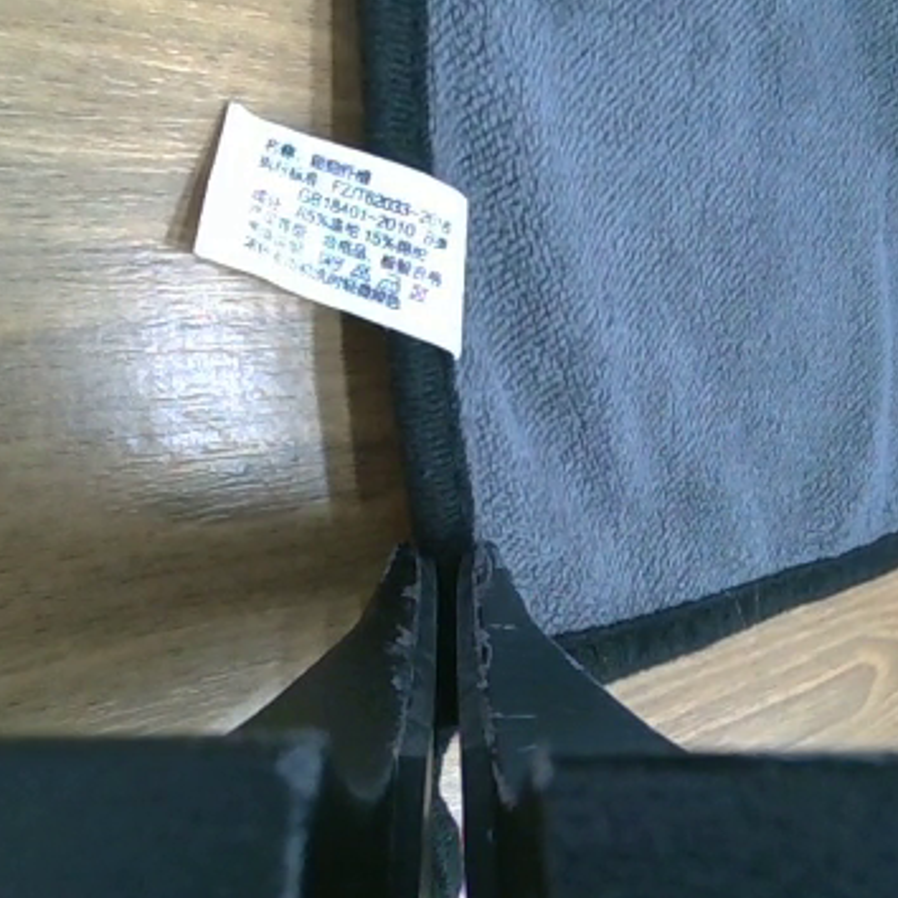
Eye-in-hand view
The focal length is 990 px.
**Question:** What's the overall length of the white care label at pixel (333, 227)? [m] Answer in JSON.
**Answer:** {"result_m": 0.037}

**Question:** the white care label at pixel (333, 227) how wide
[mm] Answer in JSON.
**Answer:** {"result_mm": 21}

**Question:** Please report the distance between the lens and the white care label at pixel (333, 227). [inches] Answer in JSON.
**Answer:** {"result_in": 5.2}

